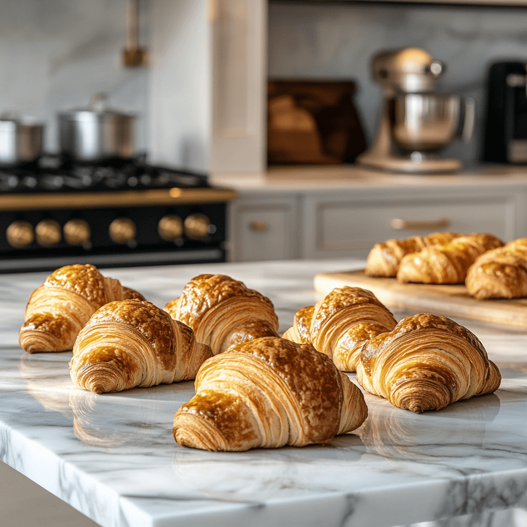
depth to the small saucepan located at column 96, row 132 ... 398 cm
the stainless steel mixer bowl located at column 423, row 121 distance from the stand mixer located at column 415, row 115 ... 3 cm
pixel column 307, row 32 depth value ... 457 cm
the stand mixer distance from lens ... 427 cm
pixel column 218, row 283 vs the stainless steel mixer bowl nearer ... Pixel column 218, row 283
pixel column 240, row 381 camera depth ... 202 cm
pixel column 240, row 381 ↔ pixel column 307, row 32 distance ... 271 cm
